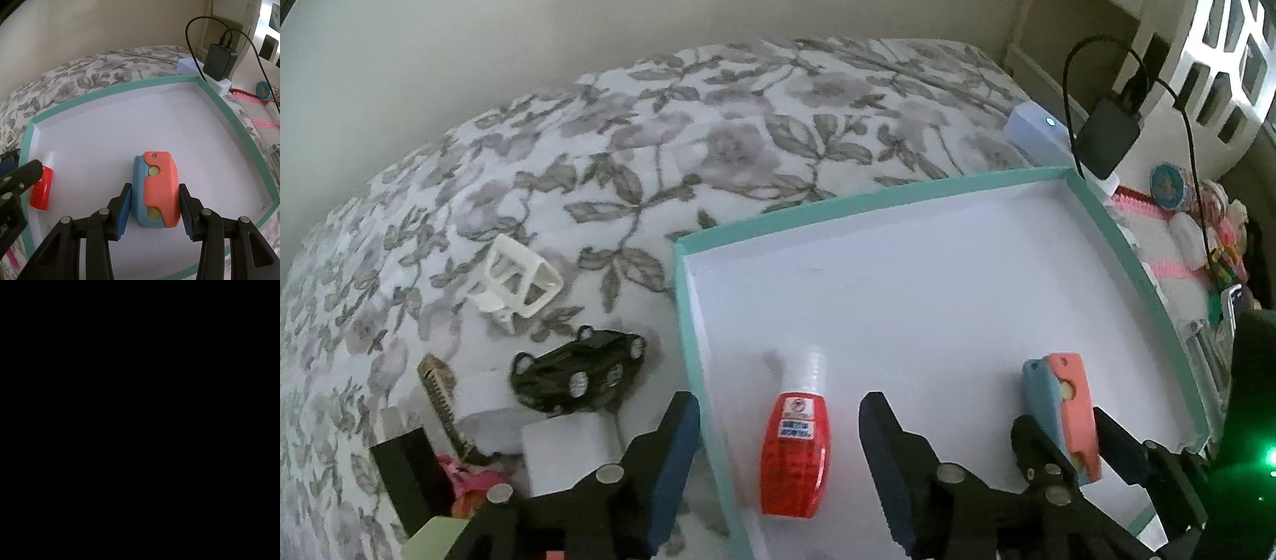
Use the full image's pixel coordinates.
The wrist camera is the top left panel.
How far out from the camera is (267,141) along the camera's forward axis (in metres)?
0.16

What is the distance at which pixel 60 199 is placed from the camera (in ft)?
0.40

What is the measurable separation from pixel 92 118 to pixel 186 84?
159 millimetres

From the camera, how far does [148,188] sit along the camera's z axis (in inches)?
3.91

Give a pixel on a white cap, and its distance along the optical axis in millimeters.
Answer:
(48, 158), 134 millimeters

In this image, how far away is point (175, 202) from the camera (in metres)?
0.09

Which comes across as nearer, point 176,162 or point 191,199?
point 191,199

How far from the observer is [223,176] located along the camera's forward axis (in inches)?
4.96

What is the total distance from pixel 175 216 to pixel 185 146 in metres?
0.09

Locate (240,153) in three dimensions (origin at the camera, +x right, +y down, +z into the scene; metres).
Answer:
(0.133, 0.015, 0.139)

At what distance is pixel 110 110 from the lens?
18.6 cm

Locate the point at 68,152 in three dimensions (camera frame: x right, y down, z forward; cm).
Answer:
(-9.2, 1.5, 15.3)

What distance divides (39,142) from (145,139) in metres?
0.17

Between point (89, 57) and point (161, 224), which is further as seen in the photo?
point (89, 57)

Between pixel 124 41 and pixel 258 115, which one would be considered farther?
pixel 124 41

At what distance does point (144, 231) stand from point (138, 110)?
0.493 ft

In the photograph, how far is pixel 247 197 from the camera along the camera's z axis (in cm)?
10.8

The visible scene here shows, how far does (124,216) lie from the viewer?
0.08 m
